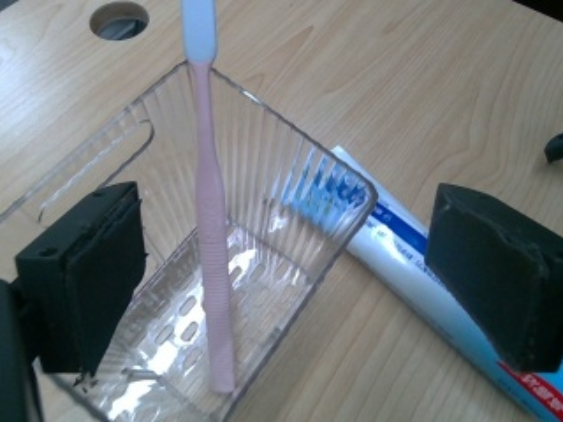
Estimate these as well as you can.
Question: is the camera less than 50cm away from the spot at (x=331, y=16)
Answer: Yes

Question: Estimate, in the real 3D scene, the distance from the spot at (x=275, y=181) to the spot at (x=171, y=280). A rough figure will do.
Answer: They're about 9cm apart.

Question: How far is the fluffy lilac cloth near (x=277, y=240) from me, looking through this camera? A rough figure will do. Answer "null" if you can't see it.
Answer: null

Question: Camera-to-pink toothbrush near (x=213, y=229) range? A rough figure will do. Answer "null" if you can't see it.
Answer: It's about 16cm away.

